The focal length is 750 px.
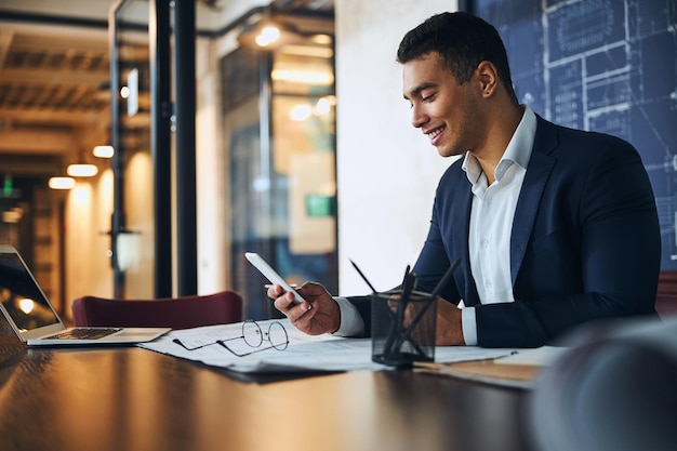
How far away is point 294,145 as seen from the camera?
8.64 m

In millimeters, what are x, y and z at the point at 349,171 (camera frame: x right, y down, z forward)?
(68, -323, 4504)

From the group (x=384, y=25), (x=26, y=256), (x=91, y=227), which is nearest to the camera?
(x=384, y=25)

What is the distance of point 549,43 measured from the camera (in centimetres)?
295

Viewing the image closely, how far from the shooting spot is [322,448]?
71 centimetres

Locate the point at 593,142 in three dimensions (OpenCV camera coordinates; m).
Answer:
(0.60, -0.20, 1.78)

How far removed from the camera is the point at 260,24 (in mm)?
6887

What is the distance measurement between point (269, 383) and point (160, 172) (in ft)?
10.5

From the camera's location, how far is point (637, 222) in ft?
5.34

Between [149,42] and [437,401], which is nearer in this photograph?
[437,401]

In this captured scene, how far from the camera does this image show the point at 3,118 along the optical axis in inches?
502

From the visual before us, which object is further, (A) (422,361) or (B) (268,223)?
(B) (268,223)

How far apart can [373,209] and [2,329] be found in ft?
7.82

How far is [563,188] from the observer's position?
1.74m

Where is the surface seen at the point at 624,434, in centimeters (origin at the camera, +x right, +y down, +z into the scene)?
(13, 9, 33)

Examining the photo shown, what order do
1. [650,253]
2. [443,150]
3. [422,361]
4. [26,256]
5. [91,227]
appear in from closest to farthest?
[422,361], [650,253], [443,150], [91,227], [26,256]

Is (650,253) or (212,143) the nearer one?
(650,253)

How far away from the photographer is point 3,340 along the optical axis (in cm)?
187

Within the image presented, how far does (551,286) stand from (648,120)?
1.07m

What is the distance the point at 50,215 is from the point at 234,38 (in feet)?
38.5

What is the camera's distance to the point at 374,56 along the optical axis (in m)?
4.21

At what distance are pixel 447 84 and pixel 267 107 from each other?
6046 millimetres

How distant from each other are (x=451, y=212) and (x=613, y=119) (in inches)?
38.8
